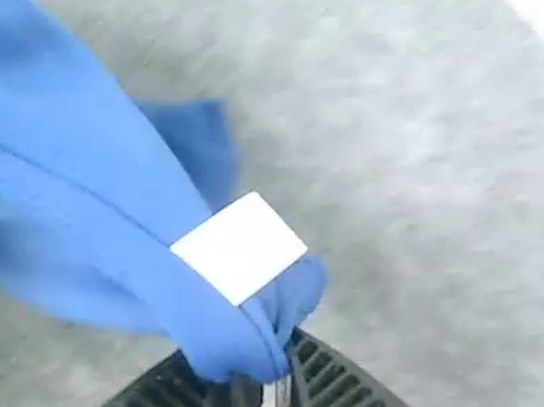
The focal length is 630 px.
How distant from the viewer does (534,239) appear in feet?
1.14

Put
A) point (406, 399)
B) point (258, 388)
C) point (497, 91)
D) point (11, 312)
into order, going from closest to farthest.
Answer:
point (258, 388) < point (11, 312) < point (406, 399) < point (497, 91)

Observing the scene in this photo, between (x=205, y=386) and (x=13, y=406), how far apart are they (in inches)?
7.46

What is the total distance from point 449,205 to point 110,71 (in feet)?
0.61

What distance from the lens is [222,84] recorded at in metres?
0.32

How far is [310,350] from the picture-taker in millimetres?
121

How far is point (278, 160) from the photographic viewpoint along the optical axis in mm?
318

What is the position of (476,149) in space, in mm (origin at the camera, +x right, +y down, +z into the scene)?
(115, -30, 349)

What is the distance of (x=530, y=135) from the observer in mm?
360

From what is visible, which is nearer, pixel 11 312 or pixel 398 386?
pixel 11 312

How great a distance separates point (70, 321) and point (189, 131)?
0.327ft

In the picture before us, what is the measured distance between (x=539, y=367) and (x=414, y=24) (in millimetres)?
202

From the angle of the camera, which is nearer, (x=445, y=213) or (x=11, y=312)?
(x=11, y=312)

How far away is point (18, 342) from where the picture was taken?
272mm

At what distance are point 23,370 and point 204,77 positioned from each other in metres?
0.16

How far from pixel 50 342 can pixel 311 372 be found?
7.59 inches

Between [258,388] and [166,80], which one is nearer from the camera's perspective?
[258,388]

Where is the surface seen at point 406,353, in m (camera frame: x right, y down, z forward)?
(0.069, 0.077, 0.316)

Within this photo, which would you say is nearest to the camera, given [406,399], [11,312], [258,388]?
[258,388]

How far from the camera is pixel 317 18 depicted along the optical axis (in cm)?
33.9

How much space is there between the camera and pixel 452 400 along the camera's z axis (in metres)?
0.32

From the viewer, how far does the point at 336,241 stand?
31.8 centimetres

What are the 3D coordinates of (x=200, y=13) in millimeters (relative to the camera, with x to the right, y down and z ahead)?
(-36, -95, 322)
